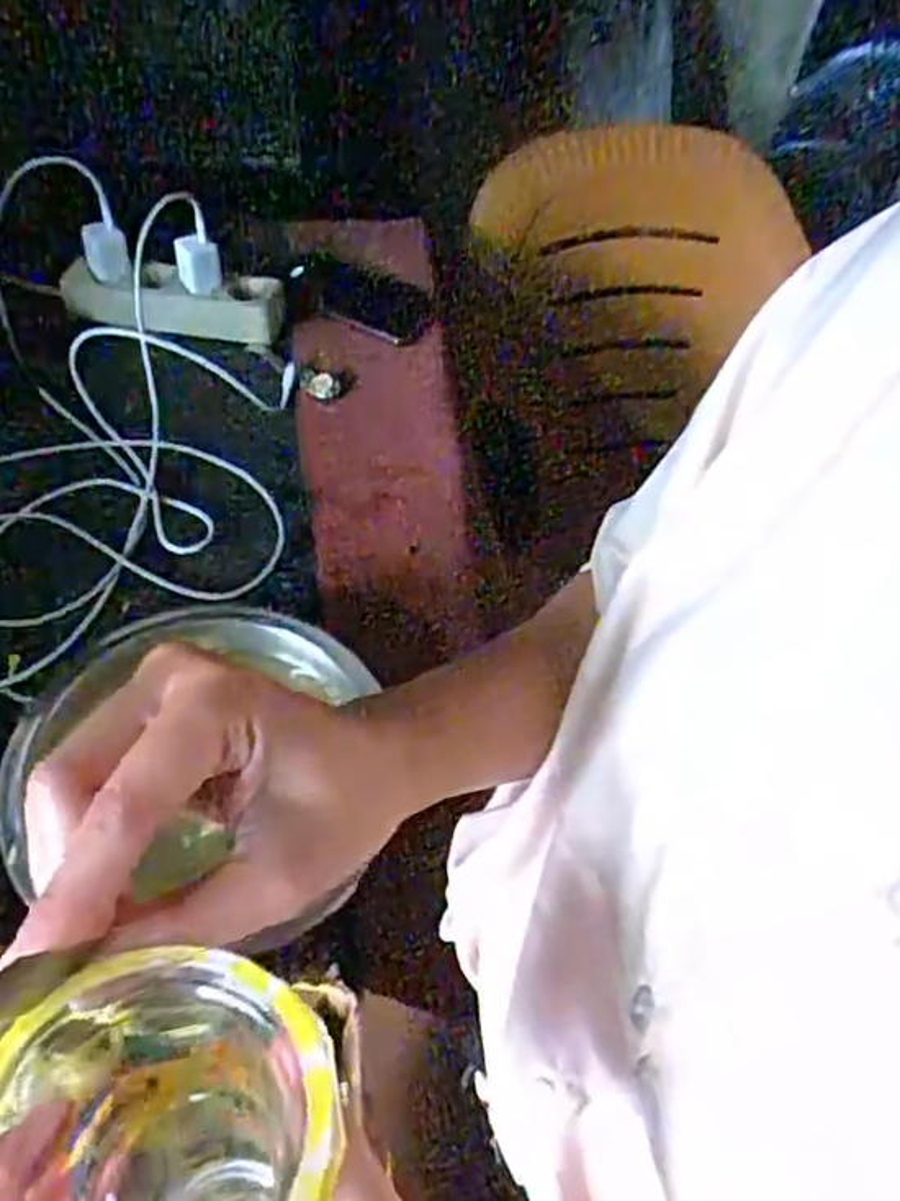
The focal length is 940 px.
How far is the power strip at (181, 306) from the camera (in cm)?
87.4
